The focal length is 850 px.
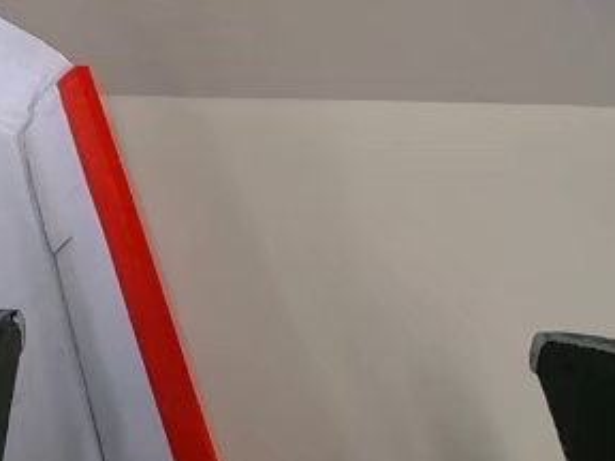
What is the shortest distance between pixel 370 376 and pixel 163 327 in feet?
0.13

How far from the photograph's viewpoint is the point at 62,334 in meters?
0.14

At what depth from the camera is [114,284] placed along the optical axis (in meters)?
0.15

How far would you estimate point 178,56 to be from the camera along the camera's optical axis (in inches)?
8.34

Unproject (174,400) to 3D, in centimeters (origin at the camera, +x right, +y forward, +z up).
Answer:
(-2.1, 13.1, -2.7)

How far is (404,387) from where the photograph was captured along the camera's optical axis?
15.7 cm

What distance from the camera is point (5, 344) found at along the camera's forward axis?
0.09 meters

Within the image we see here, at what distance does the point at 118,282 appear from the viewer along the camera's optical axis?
146 mm

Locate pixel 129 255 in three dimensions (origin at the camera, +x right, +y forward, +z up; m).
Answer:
(-0.032, 0.151, -0.004)

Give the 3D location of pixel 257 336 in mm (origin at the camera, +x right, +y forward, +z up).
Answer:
(-10, 158, -20)

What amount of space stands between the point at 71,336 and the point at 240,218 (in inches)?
1.99

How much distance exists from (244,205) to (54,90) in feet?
0.15

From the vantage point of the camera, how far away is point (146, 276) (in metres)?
0.15

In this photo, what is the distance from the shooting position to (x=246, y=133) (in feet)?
0.65

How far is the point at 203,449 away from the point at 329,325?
45 millimetres

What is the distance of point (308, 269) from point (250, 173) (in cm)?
2.9

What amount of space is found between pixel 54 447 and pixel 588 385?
74 mm

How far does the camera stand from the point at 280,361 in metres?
0.15
